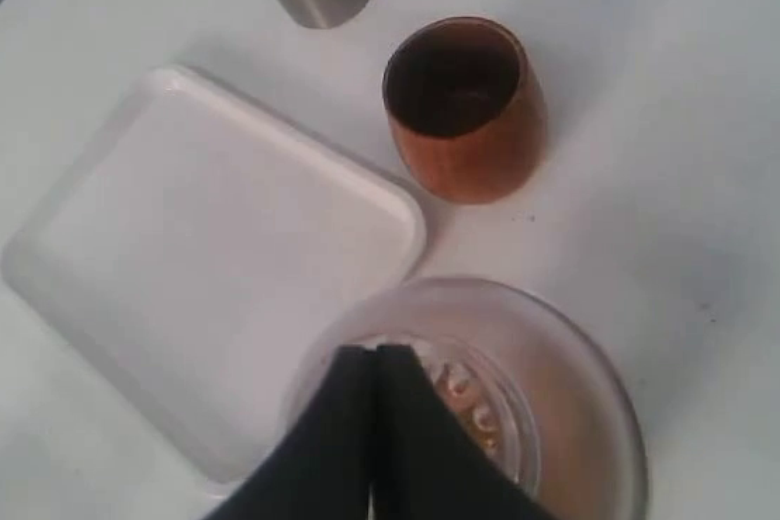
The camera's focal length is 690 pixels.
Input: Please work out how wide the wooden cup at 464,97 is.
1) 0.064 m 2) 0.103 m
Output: 1
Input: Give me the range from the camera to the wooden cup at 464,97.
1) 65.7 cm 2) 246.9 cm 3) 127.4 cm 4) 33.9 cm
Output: 4
